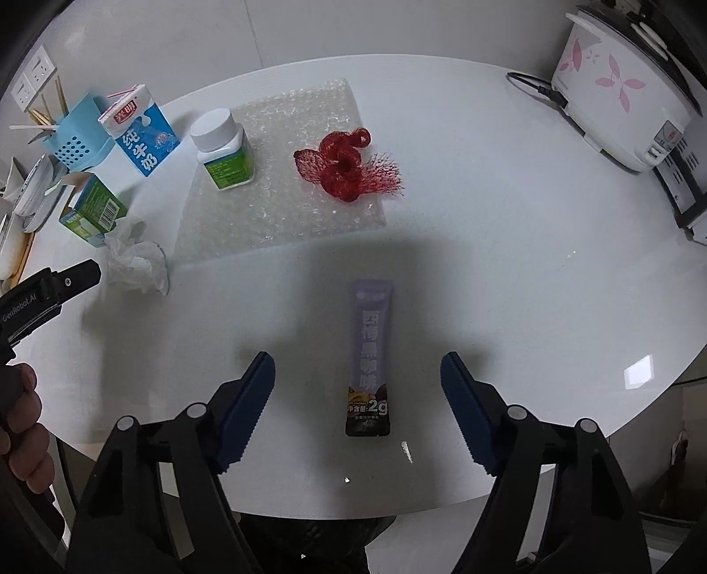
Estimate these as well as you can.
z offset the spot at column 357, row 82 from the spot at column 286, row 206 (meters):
0.07
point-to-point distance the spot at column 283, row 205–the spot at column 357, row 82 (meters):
0.22
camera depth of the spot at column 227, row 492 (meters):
0.14
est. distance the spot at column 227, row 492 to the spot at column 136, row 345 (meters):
0.15
